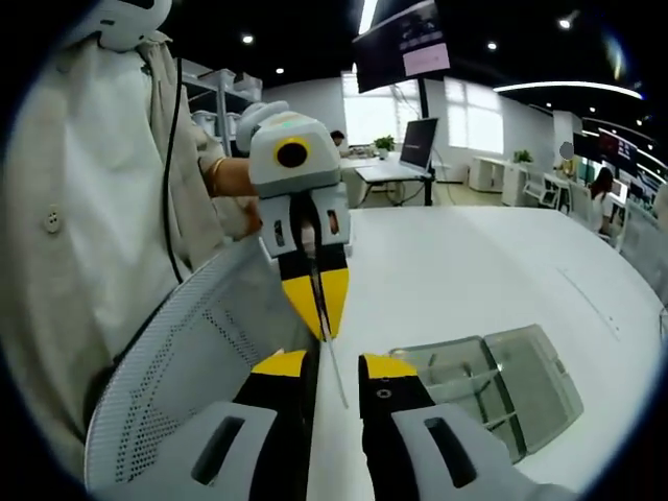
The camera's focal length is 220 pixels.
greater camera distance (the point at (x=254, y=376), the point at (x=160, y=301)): The point at (x=160, y=301).
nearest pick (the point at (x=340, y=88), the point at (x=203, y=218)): The point at (x=203, y=218).
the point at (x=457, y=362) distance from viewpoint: 0.22 metres.
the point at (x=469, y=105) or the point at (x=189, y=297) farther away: The point at (x=469, y=105).
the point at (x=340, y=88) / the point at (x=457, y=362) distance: 4.96 metres.
